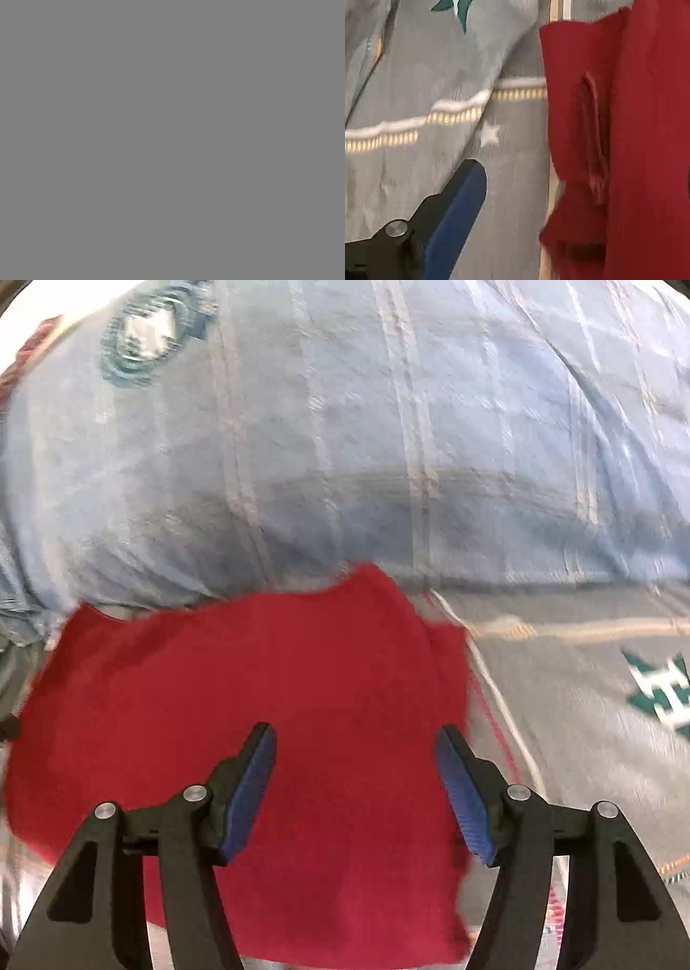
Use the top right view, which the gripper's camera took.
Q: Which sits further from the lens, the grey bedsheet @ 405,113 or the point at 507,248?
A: the grey bedsheet @ 405,113
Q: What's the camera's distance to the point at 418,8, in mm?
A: 259 mm
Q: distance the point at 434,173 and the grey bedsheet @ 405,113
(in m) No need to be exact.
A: 0.06 m
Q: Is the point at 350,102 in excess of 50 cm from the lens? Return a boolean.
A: false
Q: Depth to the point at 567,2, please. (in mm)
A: 223 mm
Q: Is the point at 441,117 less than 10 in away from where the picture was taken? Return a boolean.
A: true
